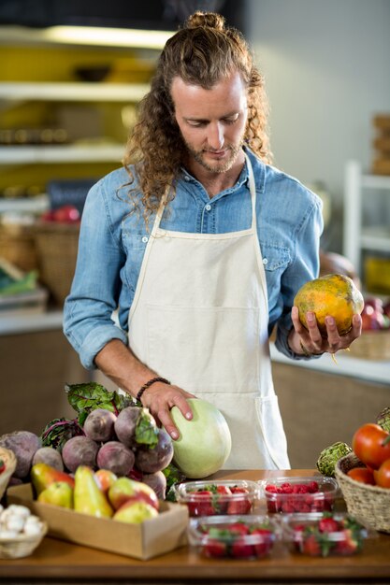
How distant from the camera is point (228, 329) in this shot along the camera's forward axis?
90.3 inches

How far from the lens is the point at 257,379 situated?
7.66 feet

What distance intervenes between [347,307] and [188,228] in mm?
467

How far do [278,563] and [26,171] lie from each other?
229 inches

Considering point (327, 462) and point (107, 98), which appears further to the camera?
point (107, 98)

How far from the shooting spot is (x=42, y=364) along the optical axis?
4289mm

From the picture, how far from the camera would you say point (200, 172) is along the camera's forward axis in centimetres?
232

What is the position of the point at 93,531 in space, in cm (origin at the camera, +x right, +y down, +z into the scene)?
(-17, 40, 158)

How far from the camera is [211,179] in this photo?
232 cm

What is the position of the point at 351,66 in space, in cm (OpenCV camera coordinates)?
(111, -161, 666)

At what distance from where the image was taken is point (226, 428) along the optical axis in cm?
203

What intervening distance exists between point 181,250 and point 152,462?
667mm

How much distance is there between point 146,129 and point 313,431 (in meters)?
1.68

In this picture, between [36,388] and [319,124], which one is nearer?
[36,388]

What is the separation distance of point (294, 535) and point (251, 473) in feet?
1.56

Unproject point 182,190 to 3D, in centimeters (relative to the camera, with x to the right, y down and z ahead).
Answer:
(-3, -25, 231)

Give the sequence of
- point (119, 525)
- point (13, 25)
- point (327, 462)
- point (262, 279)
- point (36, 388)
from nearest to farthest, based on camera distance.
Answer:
1. point (119, 525)
2. point (327, 462)
3. point (262, 279)
4. point (36, 388)
5. point (13, 25)

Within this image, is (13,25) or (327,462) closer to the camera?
(327,462)

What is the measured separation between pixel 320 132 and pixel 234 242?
15.8ft

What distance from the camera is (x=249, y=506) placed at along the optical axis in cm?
173

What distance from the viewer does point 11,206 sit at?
20.6 feet

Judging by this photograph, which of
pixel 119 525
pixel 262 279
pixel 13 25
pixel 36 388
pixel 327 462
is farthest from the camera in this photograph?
pixel 13 25

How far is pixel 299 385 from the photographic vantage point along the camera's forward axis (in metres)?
3.65
